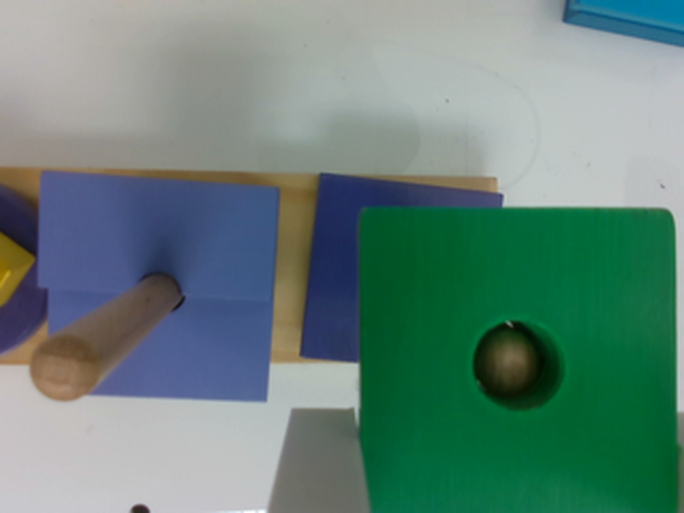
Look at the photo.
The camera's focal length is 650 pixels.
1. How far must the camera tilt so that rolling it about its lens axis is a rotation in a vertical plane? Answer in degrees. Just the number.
84
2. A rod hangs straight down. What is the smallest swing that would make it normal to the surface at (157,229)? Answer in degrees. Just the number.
2
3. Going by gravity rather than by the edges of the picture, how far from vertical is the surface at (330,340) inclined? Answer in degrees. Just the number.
84
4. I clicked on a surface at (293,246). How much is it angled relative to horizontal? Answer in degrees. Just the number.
6
